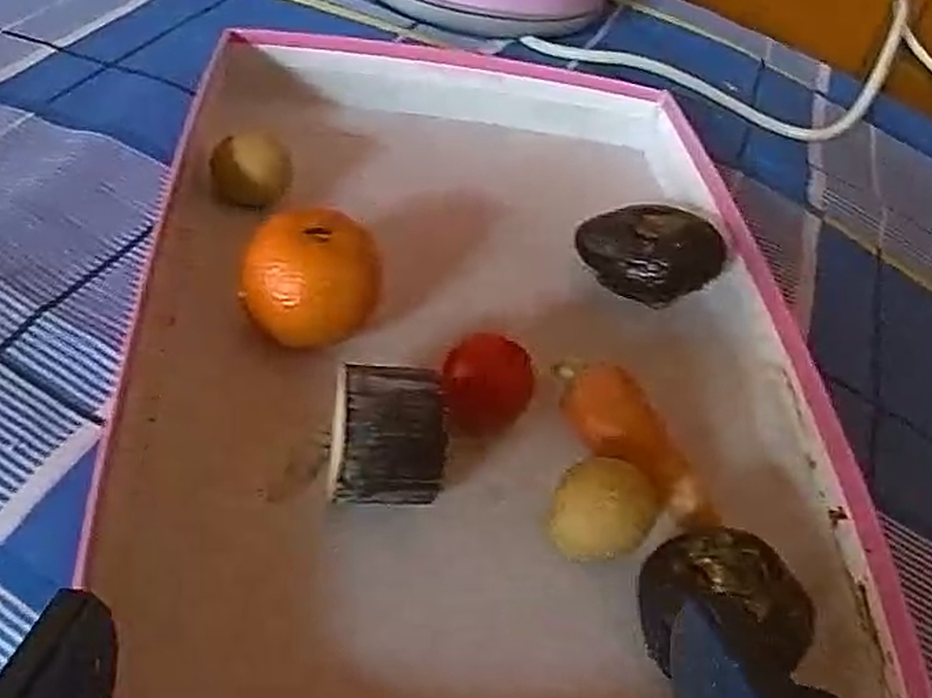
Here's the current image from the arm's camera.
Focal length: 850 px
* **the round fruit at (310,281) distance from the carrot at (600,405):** 8 centimetres
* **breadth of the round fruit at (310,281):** 4 centimetres
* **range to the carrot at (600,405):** 22 centimetres
